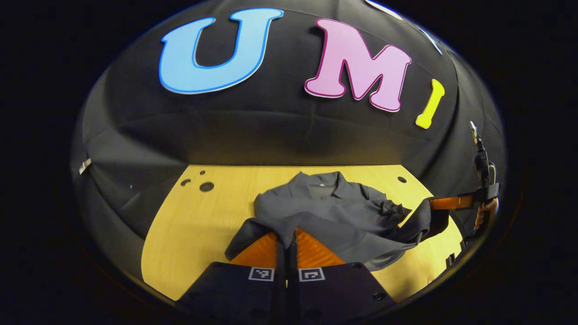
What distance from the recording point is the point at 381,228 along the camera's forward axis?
0.995 ft

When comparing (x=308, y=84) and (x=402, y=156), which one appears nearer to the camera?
(x=308, y=84)

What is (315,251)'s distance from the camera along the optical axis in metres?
0.092

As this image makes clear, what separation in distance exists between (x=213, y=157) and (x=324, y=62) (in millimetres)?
507

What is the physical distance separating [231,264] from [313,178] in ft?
1.578

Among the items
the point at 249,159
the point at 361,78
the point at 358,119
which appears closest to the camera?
the point at 361,78

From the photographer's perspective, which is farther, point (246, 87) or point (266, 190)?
point (266, 190)

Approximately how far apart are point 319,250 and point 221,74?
423 mm

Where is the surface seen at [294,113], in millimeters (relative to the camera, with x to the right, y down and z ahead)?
(16, -159, 394)

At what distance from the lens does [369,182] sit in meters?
0.525

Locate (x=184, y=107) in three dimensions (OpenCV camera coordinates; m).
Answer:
(-0.307, -0.188, 0.317)

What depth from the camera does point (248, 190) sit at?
0.460 metres

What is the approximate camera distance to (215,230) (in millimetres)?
292

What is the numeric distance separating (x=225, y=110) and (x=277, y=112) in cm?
14.8

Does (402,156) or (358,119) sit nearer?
(358,119)

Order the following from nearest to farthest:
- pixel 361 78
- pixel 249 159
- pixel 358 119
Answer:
pixel 361 78, pixel 358 119, pixel 249 159

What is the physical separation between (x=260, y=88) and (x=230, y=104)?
0.096m

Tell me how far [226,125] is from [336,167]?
465 mm

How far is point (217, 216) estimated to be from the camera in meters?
0.341

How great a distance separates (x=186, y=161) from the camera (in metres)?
0.492

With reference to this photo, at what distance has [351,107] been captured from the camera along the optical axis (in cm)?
38.5

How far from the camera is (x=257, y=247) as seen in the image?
0.319 feet

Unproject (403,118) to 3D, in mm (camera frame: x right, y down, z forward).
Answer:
(446, -199, 415)
